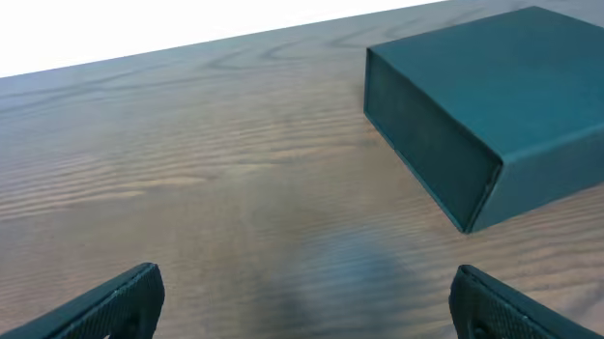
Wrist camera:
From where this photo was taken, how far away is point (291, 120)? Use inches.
14.7in
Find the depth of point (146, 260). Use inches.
10.2in
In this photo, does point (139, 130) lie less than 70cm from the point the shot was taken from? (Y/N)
Y
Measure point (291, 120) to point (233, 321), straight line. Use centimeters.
22.9cm
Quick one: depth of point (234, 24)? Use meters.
0.570m
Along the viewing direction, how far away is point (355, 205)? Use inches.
11.0in
